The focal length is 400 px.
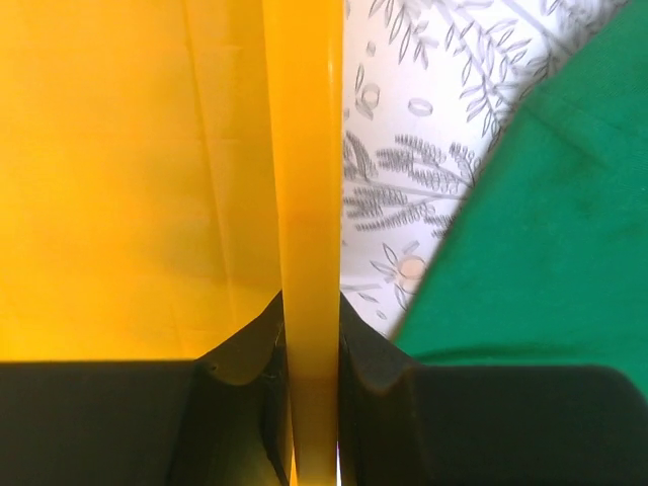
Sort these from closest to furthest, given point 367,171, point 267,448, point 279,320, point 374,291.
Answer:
point 267,448 → point 279,320 → point 367,171 → point 374,291

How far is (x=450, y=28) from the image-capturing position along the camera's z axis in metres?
0.12

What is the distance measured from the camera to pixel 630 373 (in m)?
0.17

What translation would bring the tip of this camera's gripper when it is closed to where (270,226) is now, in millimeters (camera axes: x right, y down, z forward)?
(-16, -26, 1)

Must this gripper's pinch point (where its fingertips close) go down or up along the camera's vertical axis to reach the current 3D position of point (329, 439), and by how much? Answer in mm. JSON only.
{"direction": "down", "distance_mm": 33}

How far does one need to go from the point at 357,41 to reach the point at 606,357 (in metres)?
0.17

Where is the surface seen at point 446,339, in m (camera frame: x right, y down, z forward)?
(0.056, 0.040, 0.172)

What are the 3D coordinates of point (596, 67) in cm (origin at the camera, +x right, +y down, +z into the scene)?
(8.2, -5.2, 11.4)

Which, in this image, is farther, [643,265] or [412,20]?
[643,265]

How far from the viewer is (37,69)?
4.91 inches

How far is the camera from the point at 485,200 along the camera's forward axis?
0.14m

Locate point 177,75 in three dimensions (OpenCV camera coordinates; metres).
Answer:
(-0.044, -0.055, 0.126)

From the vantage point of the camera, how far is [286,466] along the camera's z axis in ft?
0.31

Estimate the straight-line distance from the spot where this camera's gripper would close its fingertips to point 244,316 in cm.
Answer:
3.8

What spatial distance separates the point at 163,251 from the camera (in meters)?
0.16

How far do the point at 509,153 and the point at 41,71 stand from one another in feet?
0.50

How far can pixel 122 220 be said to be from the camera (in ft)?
0.50

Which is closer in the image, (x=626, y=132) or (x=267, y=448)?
(x=267, y=448)

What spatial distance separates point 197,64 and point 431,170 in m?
0.09

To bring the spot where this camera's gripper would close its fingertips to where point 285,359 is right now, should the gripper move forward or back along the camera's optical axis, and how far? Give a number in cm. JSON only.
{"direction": "back", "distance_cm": 6.1}

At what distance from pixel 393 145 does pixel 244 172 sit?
0.05 metres

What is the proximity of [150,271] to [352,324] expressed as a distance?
9.9 cm

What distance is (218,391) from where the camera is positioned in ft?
0.14

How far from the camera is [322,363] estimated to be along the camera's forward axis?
93 millimetres

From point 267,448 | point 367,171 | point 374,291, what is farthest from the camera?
point 374,291

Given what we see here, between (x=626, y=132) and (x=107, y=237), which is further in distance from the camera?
(x=107, y=237)

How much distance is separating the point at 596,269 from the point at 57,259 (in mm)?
212
